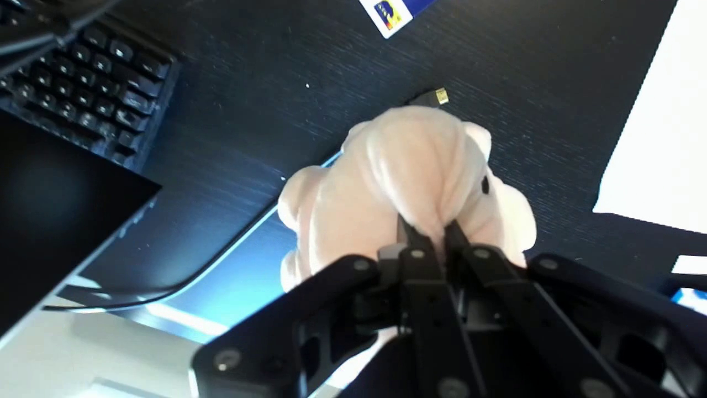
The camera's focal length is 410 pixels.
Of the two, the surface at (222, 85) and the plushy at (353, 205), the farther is the surface at (222, 85).
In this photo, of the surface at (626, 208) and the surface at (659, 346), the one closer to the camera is the surface at (659, 346).
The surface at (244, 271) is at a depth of 52 cm.
